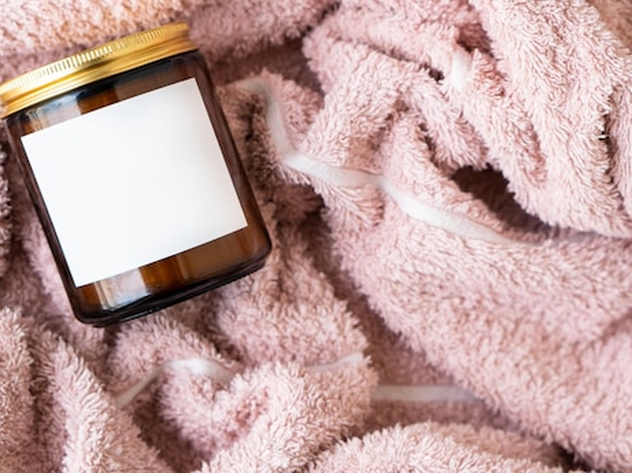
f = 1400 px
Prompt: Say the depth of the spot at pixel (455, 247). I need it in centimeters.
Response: approximately 53.5 cm

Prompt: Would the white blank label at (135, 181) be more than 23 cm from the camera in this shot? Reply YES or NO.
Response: YES

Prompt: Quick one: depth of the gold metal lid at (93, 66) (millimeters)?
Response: approximately 479 mm

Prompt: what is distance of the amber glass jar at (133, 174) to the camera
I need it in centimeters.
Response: approximately 48.1 cm

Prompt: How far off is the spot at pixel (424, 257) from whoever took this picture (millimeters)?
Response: approximately 538 mm

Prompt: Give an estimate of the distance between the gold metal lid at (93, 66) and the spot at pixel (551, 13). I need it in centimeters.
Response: approximately 16.6 cm

